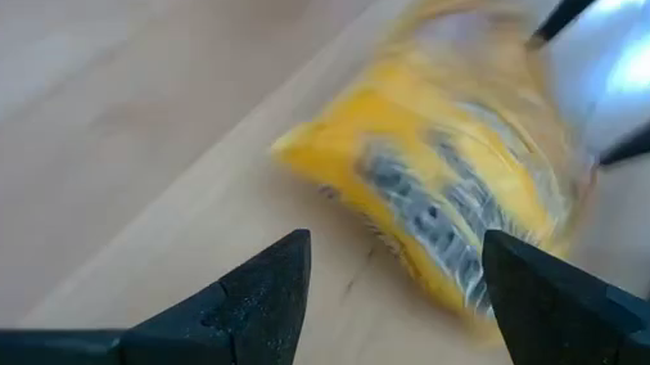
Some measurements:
(1) Depth order question: does the spot at (21, 339) come after the spot at (470, 149) going away from the camera?
Solution: No.
(2) Depth estimate for the spot at (448, 58), please. [m] Leave out the unit.
Solution: 0.161
(3) Calculate the distance from the spot at (67, 133) to the spot at (556, 3). [m] Leave out the unit.
Solution: 0.287
(4) quick check: the spot at (473, 64) or the spot at (556, 3) closer to cam?
Solution: spot at (473, 64)
